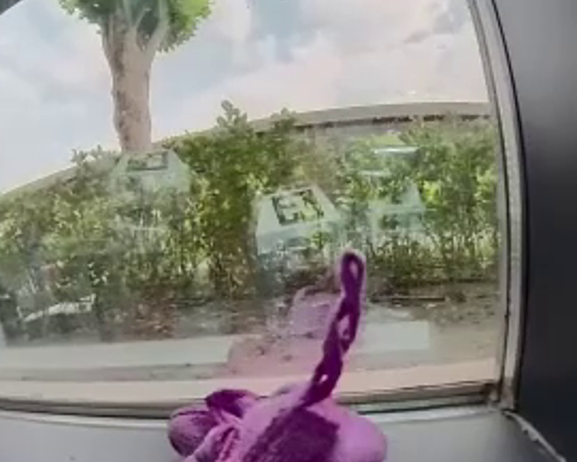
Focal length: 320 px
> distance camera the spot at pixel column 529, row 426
About 11 centimeters from the camera.
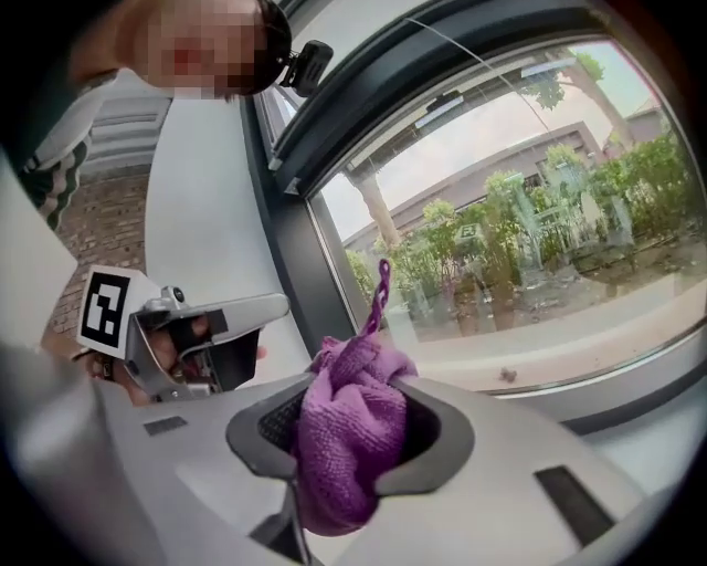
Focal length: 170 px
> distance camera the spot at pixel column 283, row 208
About 34 centimeters from the camera.
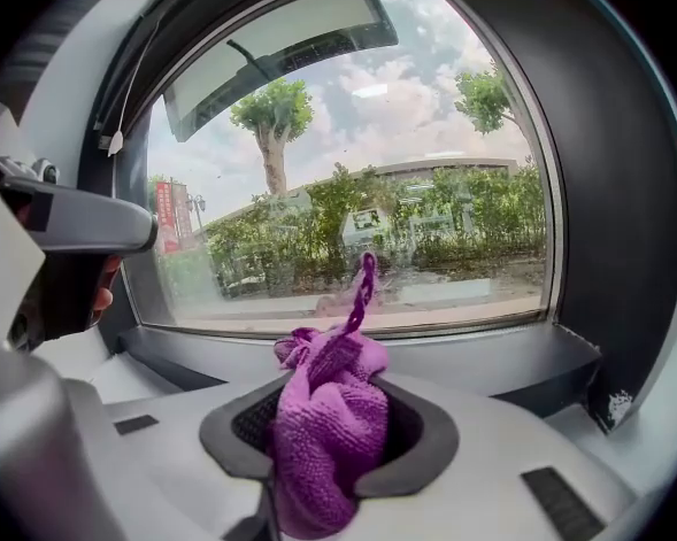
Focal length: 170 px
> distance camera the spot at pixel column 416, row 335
About 15 centimeters from the camera.
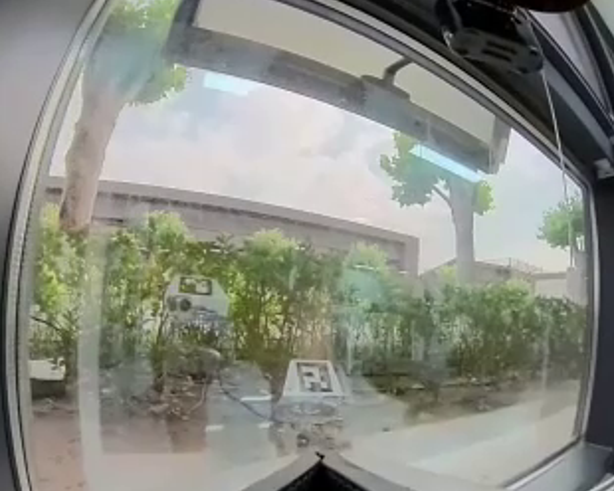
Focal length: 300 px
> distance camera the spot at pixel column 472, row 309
About 33 centimeters from the camera.
